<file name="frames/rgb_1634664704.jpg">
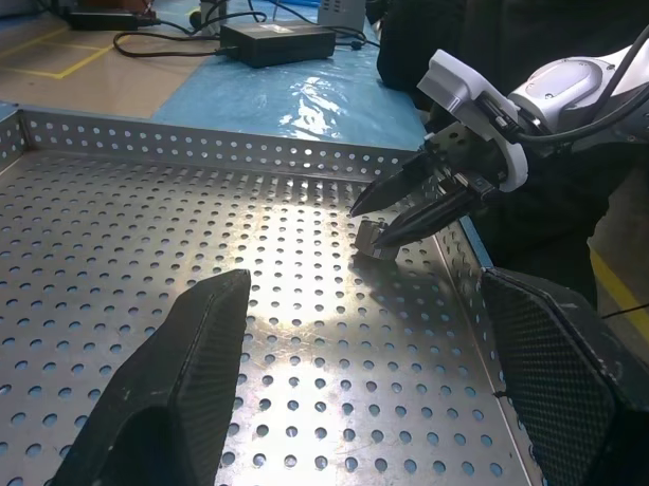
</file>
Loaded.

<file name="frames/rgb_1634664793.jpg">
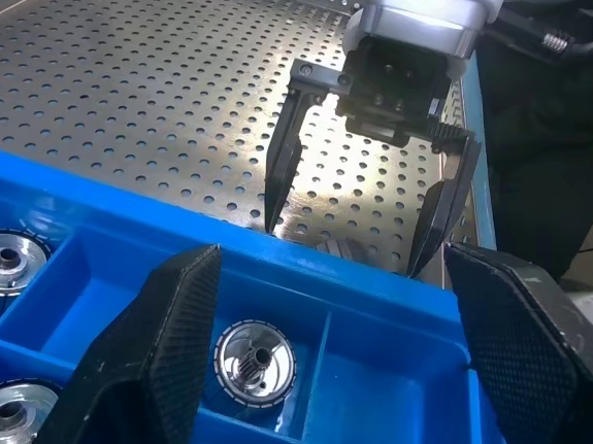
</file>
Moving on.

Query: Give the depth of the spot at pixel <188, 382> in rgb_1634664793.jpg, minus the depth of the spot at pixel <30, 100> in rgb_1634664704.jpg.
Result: -41.4 cm
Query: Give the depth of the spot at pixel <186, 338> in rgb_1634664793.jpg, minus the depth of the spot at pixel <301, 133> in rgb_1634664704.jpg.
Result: -43.0 cm
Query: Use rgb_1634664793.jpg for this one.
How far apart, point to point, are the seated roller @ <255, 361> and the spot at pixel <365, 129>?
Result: 12.2 cm
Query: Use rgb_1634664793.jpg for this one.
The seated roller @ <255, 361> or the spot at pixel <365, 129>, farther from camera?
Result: the spot at pixel <365, 129>
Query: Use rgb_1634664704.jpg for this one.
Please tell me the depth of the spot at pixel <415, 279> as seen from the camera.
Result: 31.1 cm
